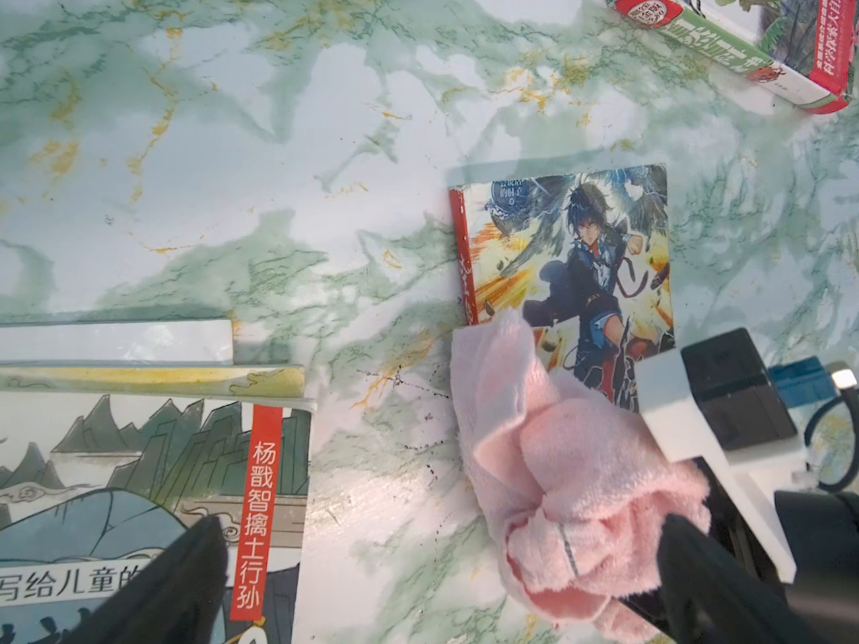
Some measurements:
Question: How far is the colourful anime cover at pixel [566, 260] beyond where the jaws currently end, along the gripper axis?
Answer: 189 mm

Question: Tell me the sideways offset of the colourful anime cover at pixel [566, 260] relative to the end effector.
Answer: right: 82 mm

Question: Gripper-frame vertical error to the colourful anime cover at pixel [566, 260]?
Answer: down: 21 mm

